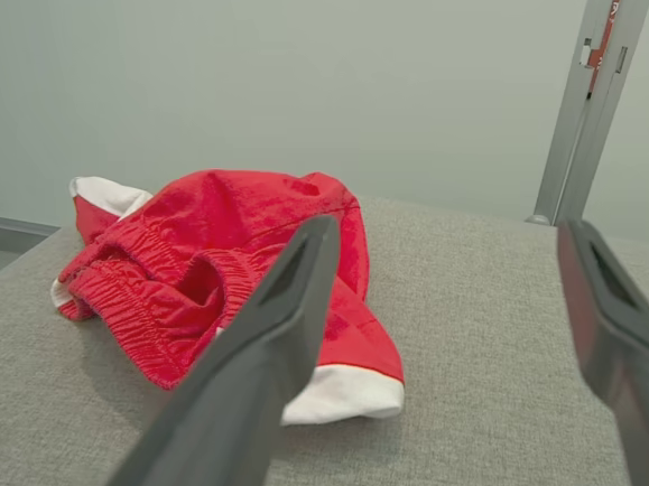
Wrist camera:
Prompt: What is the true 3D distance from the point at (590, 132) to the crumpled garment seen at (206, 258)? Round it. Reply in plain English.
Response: The direct distance between the point at (590, 132) and the crumpled garment seen at (206, 258) works out to 63 centimeters.

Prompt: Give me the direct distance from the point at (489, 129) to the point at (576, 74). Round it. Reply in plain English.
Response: The 3D distance between the point at (489, 129) and the point at (576, 74) comes to 14 centimeters.

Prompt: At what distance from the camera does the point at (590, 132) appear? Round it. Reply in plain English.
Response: Seen from the camera, the point at (590, 132) lies at a depth of 71 centimeters.

